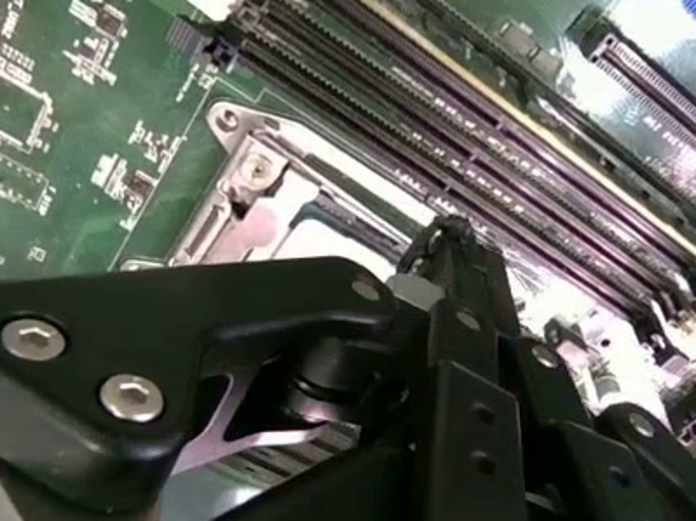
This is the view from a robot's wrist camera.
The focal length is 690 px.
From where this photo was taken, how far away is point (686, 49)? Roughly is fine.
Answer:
The camera is 16 cm from point (686, 49).
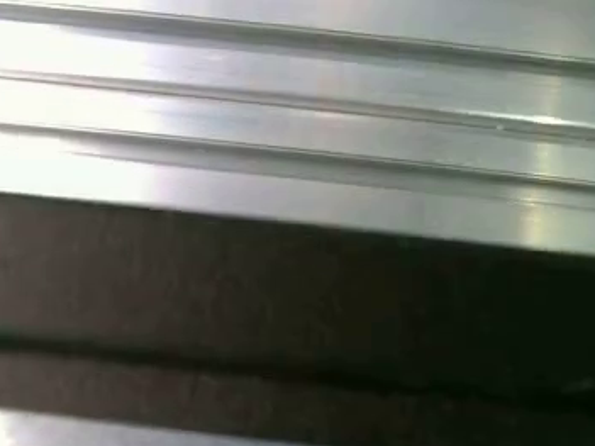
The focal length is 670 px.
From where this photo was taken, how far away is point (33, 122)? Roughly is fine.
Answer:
The camera is 21 cm from point (33, 122).
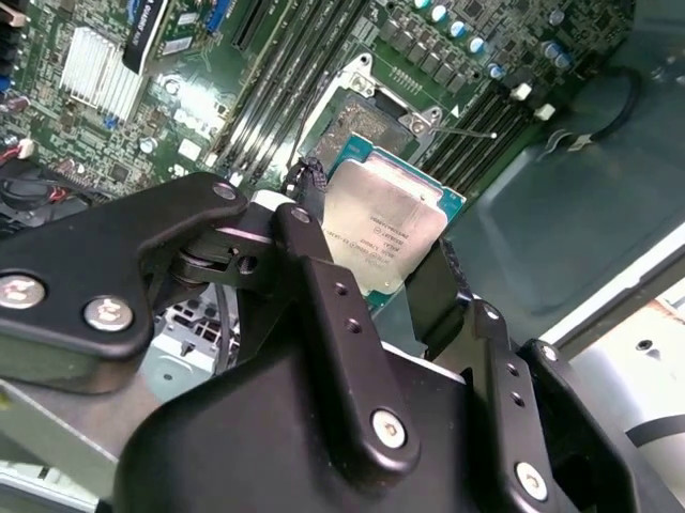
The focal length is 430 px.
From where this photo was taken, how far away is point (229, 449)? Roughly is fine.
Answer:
The camera is 6 cm from point (229, 449).
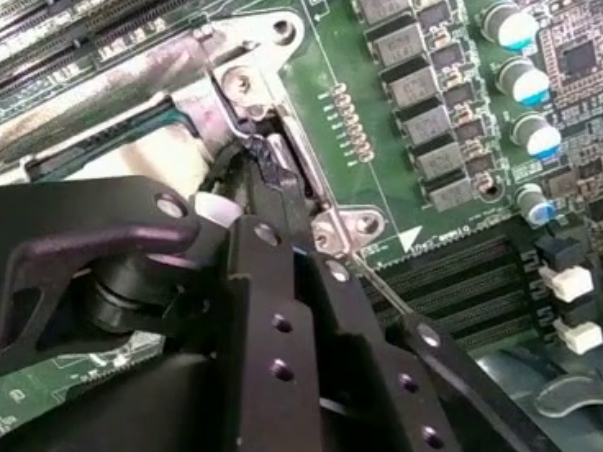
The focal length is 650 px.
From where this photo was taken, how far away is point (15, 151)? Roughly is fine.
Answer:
The camera is 15 cm from point (15, 151).
